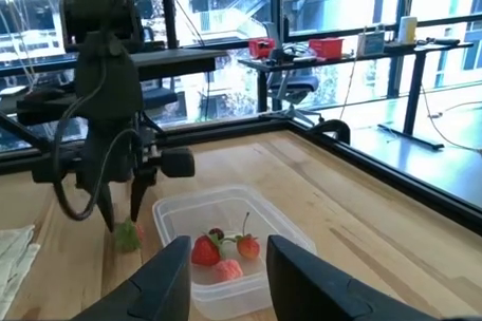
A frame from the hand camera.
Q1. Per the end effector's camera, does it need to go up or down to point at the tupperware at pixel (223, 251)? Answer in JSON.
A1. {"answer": "down"}

